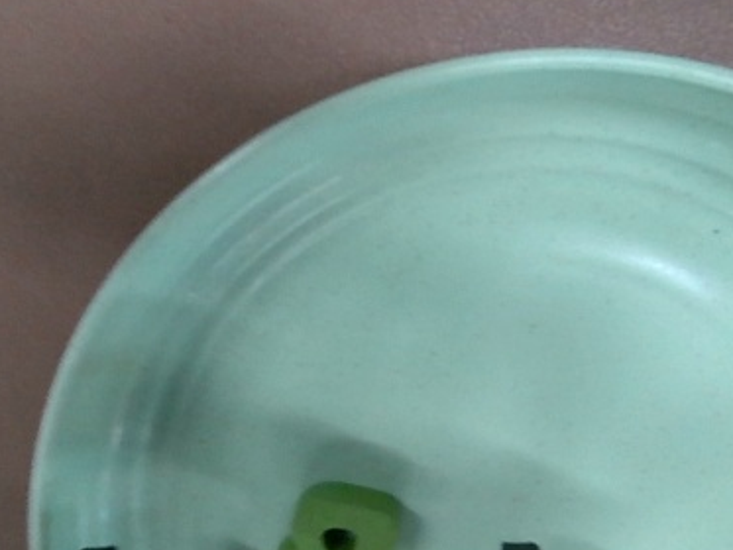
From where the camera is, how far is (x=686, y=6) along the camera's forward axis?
0.144 metres

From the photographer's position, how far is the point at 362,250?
0.498 feet

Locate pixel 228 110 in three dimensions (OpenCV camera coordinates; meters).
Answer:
(-0.028, -0.033, 0.154)

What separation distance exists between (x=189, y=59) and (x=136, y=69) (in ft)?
0.037

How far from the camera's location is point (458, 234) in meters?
0.150

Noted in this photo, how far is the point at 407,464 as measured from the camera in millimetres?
161

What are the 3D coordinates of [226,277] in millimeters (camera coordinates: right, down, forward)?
(-27, 1, 149)

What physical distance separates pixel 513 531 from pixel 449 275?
0.058 metres

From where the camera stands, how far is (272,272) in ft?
0.499

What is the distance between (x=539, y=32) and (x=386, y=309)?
6.1 centimetres

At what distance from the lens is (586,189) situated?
0.146m

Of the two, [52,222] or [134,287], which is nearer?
[134,287]

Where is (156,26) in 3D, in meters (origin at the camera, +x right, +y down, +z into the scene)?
(-0.042, -0.050, 0.152)

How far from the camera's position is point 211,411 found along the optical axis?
0.161 meters

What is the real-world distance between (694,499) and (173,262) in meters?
0.116

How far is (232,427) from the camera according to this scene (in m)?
0.162

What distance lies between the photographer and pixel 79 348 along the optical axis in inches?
5.50

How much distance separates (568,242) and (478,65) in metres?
0.043

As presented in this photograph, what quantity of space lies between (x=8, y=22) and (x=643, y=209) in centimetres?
13.2
